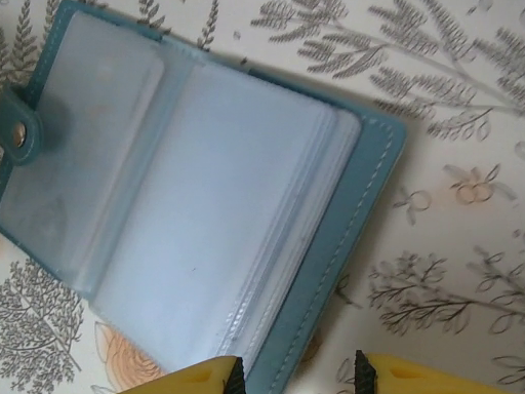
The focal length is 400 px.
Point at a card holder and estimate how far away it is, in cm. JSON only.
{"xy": [182, 185], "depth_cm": 13.2}
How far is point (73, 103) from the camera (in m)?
0.157
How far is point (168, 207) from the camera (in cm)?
13.3
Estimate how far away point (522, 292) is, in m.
0.105
